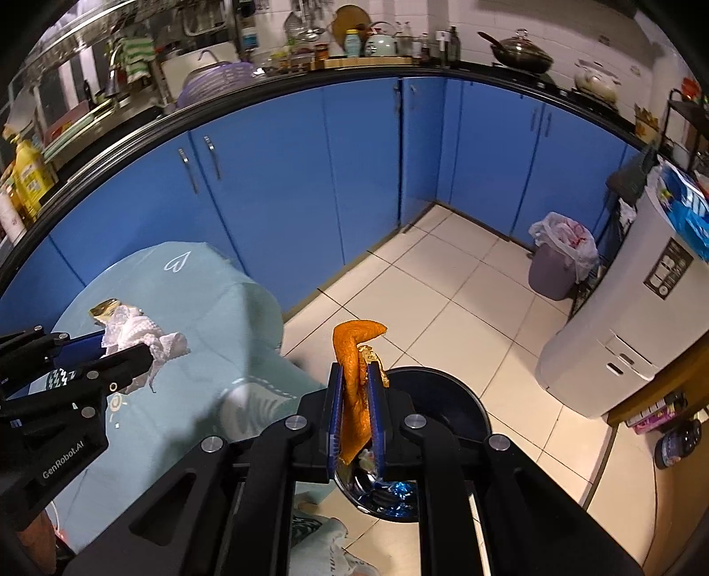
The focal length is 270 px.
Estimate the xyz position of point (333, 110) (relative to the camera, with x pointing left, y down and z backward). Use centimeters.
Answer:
(5.9, -54.6, -64.4)

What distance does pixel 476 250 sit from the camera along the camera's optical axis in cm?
120.5

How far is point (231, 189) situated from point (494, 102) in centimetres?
107.4

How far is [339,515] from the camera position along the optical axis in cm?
58.6

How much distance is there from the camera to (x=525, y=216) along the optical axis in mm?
1064

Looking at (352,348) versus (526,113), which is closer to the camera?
(352,348)

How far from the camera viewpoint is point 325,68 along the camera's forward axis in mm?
564

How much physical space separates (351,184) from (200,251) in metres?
0.648

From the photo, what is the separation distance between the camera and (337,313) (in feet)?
3.349

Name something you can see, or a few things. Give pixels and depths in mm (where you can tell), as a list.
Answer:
- tiled floor [443, 310]: 1001 mm
- black trash bin [452, 395]: 385 mm
- white liner [584, 253]: 764 mm
- orange peel [355, 355]: 123 mm
- white appliance [621, 337]
- paper towel [142, 332]: 124 mm

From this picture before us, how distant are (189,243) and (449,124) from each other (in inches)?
48.35

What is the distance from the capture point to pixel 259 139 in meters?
0.549

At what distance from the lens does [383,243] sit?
49.59 inches

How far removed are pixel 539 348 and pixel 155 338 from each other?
1114 mm

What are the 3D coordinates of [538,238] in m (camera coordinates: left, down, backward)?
(-0.771, -0.262, -0.932)

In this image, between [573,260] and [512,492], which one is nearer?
[512,492]

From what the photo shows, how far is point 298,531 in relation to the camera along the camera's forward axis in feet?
0.926

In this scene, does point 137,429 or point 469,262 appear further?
point 469,262
